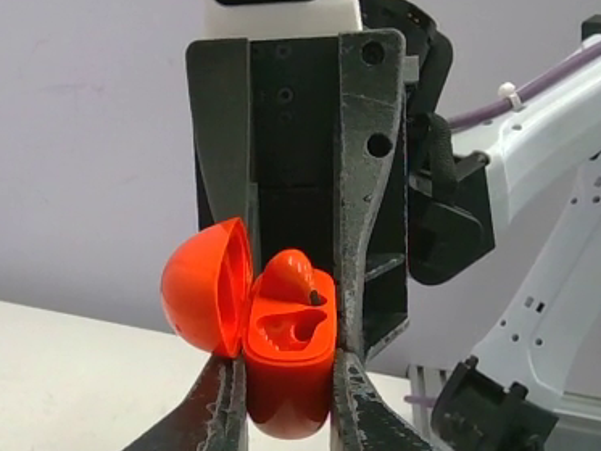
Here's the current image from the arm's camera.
- gripper opening for the lid (cm): 2
